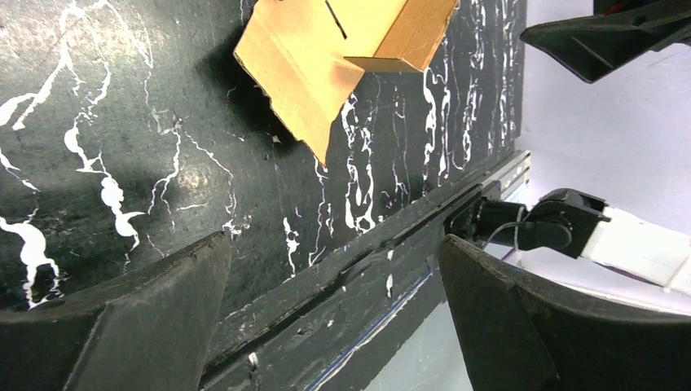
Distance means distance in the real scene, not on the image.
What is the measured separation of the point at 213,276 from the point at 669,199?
2.531ft

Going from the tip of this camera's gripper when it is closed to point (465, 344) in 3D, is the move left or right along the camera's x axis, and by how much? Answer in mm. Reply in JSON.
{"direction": "right", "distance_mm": 46}

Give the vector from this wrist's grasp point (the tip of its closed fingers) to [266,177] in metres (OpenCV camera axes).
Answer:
(-0.043, -0.031, 0.072)

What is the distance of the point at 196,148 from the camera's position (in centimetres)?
18.4

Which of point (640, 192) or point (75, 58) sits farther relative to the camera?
point (640, 192)

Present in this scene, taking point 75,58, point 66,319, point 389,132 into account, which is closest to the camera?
point 66,319

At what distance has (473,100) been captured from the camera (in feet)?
1.54

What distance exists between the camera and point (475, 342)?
11.2 centimetres

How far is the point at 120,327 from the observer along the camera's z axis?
0.07m

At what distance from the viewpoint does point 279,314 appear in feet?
0.82

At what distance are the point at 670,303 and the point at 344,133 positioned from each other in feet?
2.17

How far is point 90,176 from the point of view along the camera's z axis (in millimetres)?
148

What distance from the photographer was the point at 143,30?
157mm

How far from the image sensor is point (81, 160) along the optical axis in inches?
5.74

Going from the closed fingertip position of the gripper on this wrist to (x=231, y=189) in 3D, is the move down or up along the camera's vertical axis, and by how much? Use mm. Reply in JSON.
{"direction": "up", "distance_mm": 23}

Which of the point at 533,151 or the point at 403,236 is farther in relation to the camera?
the point at 533,151

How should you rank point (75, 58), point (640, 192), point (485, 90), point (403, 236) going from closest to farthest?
point (75, 58)
point (403, 236)
point (485, 90)
point (640, 192)

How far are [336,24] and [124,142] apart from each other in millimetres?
163

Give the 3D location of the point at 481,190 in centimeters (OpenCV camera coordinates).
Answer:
(21.5, -1.3, 53.1)

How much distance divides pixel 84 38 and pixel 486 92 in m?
0.49

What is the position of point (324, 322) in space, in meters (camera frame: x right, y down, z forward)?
(-0.012, 0.101, 0.289)

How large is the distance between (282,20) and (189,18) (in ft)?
0.20

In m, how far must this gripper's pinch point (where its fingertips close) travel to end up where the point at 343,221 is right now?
0.14

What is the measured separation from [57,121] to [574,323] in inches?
7.09

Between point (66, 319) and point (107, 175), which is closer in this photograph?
point (66, 319)

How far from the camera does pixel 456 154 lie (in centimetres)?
44.6

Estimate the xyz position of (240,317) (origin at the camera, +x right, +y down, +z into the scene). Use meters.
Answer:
(-0.062, 0.075, 0.222)
